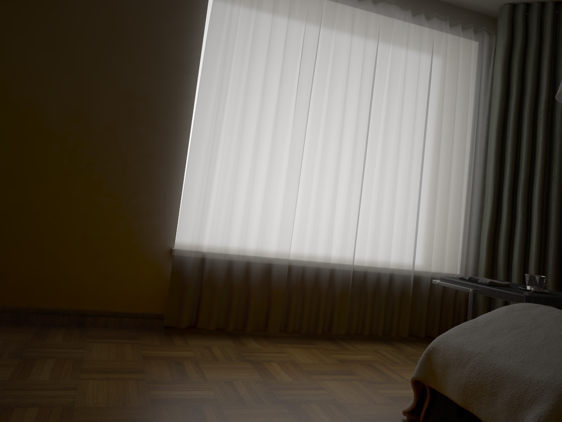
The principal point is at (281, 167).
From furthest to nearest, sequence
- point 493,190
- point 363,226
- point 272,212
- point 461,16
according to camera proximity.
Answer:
point 461,16
point 493,190
point 363,226
point 272,212

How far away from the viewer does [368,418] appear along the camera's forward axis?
75.0 inches

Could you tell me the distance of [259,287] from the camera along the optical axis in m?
2.96

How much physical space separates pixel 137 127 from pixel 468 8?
2615 millimetres

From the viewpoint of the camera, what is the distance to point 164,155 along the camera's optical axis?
9.52 ft

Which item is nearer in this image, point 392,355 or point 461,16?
point 392,355

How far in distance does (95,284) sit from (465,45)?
3006 mm

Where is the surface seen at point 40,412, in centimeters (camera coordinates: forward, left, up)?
(163, 81, -82)

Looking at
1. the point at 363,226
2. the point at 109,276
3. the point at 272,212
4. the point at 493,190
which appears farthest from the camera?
the point at 493,190

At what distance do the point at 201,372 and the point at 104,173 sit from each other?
1.25 meters

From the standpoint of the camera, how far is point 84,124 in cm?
276

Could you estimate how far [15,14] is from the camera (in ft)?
8.79

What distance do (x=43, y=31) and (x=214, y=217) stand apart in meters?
1.43

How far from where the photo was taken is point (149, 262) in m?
2.84

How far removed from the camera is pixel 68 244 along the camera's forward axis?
271 cm

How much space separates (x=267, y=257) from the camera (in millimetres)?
3009

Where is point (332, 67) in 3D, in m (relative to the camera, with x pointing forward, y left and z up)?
(3.19, -0.34, 0.66)

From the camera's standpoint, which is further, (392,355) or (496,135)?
(496,135)

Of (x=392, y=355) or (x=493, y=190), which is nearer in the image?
(x=392, y=355)

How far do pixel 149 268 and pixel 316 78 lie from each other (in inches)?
62.1

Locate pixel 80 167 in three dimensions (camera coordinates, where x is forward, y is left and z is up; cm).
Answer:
(275, 113, 0)

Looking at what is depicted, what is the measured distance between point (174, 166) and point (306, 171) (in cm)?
83

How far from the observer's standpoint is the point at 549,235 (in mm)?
3252
